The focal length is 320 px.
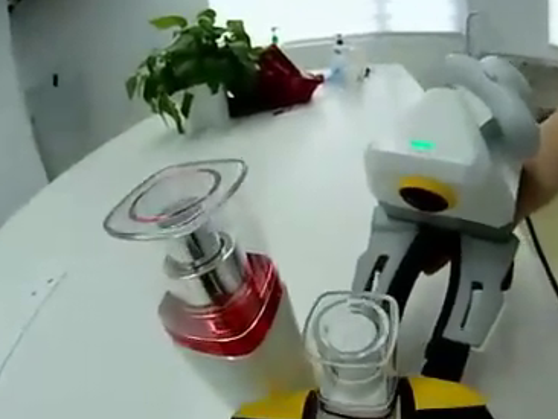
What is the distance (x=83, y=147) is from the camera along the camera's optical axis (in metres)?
2.861

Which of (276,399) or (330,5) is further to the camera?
(330,5)

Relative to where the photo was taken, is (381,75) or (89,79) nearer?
(381,75)

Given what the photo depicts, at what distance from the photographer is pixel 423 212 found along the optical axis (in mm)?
155

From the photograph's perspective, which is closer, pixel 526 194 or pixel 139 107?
pixel 526 194

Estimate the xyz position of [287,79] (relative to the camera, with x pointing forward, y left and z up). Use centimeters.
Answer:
(89.4, -1.2, 37.7)

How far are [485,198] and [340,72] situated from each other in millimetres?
1116

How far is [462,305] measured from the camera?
144 mm

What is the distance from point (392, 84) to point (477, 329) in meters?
1.079

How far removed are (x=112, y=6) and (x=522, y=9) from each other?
3.220 meters

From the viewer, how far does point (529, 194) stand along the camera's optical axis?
0.523 feet

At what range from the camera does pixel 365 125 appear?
2.132 feet

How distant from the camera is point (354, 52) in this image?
1.345 m

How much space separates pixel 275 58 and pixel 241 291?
911 mm

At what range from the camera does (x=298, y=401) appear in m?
0.097

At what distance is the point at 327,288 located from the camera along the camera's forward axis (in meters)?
0.274

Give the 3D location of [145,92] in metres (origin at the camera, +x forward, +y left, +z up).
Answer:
(0.854, 0.404, 0.341)

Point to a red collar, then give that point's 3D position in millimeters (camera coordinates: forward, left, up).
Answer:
(221,310), at (94, 18, -30)

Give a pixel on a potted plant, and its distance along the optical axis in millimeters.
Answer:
(188,57), 724 millimeters
